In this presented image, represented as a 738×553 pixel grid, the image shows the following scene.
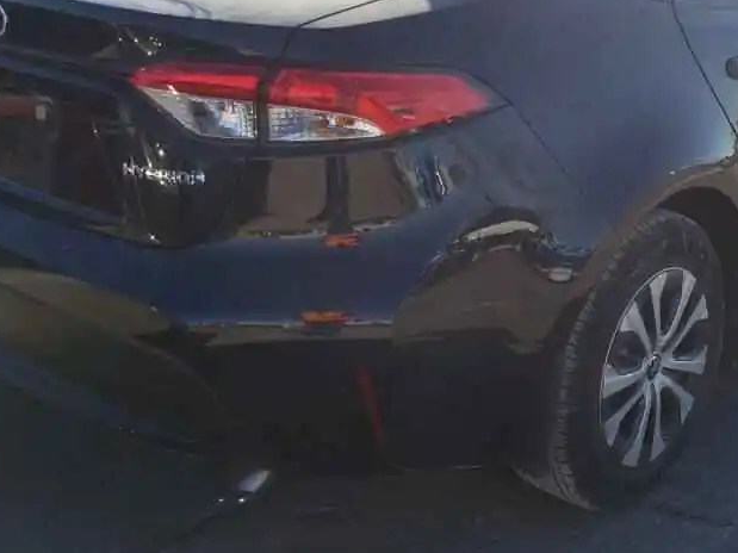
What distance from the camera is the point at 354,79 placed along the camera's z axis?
227cm

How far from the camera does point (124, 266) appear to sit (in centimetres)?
240

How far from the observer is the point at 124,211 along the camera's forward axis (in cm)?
242

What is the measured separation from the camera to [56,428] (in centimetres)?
329

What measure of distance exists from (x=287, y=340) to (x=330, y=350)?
3.2 inches

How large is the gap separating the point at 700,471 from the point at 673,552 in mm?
437

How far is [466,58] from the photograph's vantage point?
2.41 m

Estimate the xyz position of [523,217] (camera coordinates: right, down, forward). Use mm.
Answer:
(305, -116, 2480)

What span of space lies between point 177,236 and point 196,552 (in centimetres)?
82

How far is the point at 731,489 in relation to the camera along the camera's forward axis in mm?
3170

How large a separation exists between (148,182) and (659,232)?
45.2 inches

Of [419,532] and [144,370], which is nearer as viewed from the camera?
[144,370]

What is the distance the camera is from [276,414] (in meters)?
2.40

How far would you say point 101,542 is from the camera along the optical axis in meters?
2.84

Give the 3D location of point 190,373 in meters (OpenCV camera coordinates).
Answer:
(-0.33, 0.18, 2.37)

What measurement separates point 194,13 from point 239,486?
3.00 feet

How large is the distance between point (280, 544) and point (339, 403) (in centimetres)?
61

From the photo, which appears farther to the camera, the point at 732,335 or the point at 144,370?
the point at 732,335

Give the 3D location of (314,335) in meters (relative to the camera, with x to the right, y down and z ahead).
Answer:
(-0.10, 0.11, 2.34)

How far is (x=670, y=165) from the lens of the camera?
2761mm
